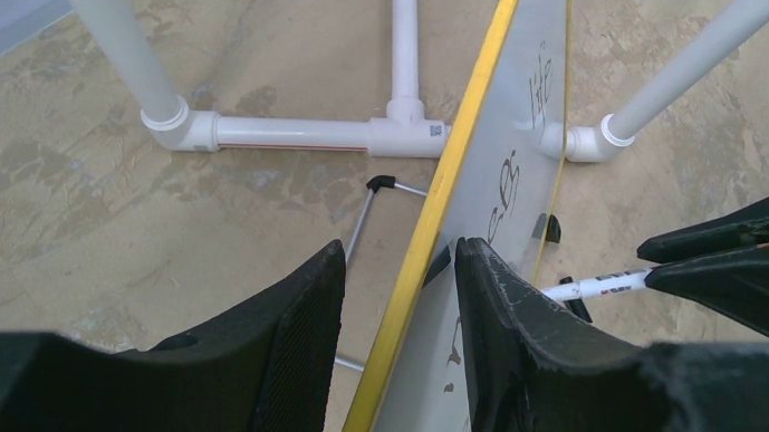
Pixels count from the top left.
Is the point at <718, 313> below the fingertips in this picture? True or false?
True.
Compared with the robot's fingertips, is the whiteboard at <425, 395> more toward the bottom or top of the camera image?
Bottom.
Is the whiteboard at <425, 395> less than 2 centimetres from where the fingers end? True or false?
False.
